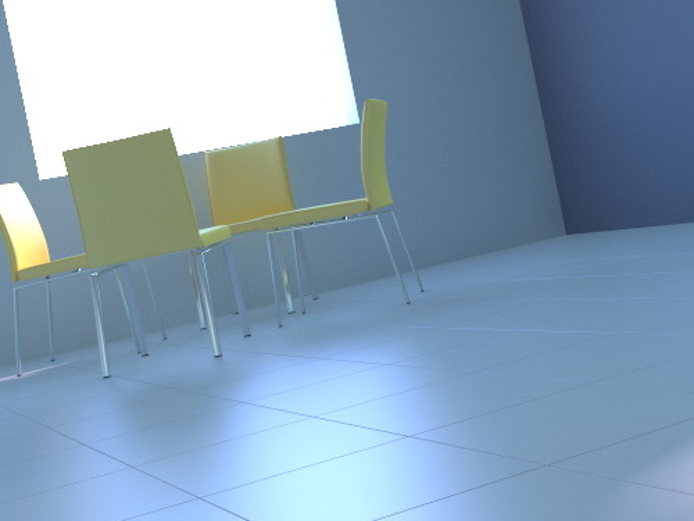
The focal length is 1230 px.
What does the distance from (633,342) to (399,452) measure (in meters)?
0.76

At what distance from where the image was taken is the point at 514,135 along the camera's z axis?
593 cm

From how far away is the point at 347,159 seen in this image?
18.3ft

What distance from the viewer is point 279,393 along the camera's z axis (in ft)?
8.80

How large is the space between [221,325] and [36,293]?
0.80m

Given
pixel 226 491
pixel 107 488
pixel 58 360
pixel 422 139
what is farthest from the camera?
pixel 422 139

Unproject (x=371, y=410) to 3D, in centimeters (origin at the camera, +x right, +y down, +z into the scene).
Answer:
(4, 27, 225)

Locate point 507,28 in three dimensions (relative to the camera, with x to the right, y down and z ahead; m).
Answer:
(0.77, -1.12, 5.94)

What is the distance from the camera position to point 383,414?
2.19 metres

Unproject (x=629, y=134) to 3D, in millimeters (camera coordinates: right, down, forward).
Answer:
(1240, -557, 5446)

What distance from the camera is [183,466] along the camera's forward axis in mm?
2076

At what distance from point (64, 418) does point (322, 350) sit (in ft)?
2.35

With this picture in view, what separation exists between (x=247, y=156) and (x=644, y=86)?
67.8 inches

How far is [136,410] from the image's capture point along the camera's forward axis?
287cm

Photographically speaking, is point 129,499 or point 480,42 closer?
point 129,499

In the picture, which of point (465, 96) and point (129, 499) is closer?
point (129, 499)

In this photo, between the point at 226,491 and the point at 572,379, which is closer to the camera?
the point at 226,491

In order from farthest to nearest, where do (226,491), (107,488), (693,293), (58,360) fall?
(58,360) > (693,293) > (107,488) > (226,491)

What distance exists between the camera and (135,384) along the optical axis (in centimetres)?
341

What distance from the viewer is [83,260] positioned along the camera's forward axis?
4.29m

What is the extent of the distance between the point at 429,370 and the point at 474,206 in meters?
3.29

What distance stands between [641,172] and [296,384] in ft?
10.1

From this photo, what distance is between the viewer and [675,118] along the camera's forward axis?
16.9 feet
